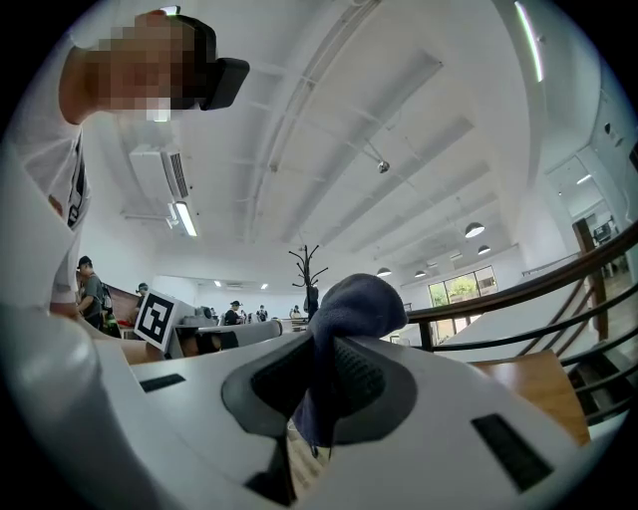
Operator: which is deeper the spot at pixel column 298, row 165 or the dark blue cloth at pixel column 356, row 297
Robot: The spot at pixel column 298, row 165.
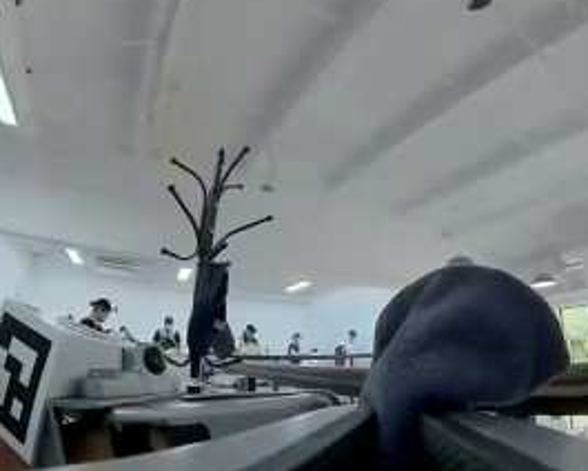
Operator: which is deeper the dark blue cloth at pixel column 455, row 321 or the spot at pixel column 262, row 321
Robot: The spot at pixel column 262, row 321.
